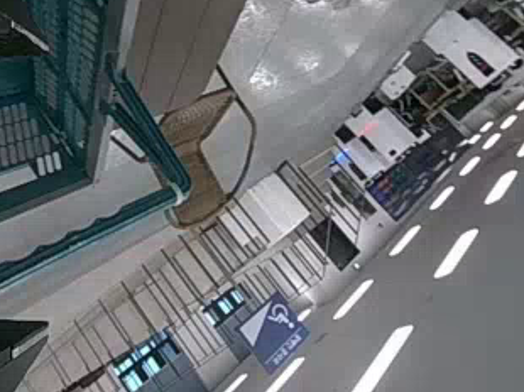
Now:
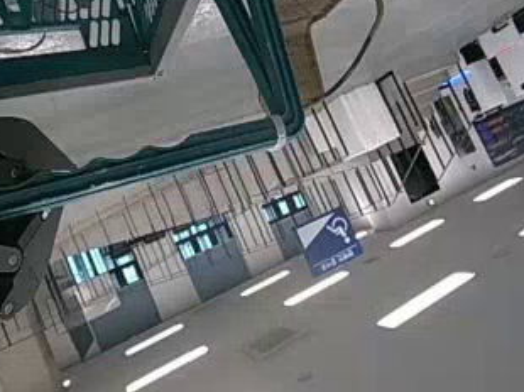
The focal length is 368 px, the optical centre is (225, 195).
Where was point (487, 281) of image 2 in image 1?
[426, 328]
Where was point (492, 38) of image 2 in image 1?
[354, 121]
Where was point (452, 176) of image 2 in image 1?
[365, 238]
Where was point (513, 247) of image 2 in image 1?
[434, 290]
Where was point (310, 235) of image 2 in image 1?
[254, 330]
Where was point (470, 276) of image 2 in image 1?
[410, 329]
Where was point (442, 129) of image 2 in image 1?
[343, 199]
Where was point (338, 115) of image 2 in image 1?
[251, 207]
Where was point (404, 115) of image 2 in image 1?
[307, 195]
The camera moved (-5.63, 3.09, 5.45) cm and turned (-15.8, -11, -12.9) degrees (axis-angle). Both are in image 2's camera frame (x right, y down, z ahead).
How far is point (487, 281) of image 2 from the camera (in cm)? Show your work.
Match in image 1: (426, 328)
Lens distortion: small
With the camera's turn undone = (426, 328) rotated by (15.8, 11, 12.9) degrees = (481, 281)
Parallax in x = 481 − 487 = -6 px, too small to triangulate
Estimated depth ≈ 352.2 cm
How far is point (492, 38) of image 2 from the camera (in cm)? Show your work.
Match in image 1: (354, 121)
Lens distortion: small
With the camera's turn undone = (354, 121) rotated by (15.8, 11, 12.9) degrees = (487, 40)
Parallax in x = 487 − 492 = -5 px, too small to triangulate
Estimated depth ≈ 515.2 cm
